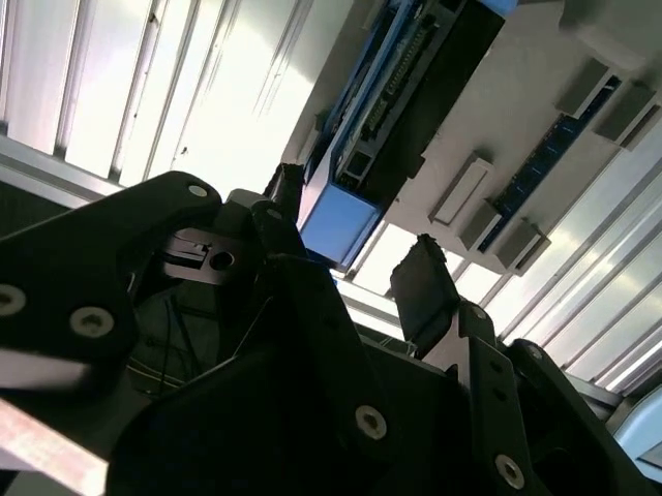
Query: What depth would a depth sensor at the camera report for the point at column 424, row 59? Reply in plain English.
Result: That's 0.125 m.
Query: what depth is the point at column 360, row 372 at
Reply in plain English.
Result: The point at column 360, row 372 sits about 0.071 m away.
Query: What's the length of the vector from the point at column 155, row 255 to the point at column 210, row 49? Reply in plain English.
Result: They're about 0.214 m apart.
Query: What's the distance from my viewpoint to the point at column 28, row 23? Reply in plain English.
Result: Roughly 0.256 m.
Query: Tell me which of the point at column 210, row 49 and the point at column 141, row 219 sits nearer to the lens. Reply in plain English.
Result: Looks like the point at column 141, row 219.
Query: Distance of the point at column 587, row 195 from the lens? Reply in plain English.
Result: The camera is 0.313 m from the point at column 587, row 195.
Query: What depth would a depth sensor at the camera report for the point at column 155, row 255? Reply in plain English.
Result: Close to 0.098 m.
